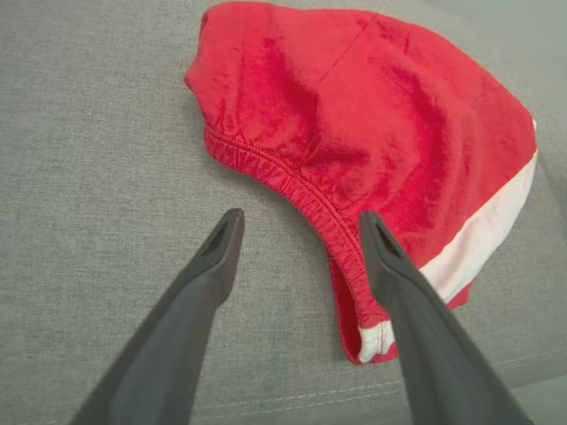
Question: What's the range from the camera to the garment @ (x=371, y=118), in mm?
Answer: The depth is 162 millimeters.

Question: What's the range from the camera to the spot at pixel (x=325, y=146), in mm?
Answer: It's roughly 157 millimeters from the lens.

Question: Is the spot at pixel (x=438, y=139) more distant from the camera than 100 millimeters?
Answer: yes

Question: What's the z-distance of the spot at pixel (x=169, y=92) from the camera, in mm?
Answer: It's about 194 millimeters away.

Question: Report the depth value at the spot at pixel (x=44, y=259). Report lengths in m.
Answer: About 0.144 meters.

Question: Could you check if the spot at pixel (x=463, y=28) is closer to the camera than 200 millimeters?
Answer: no

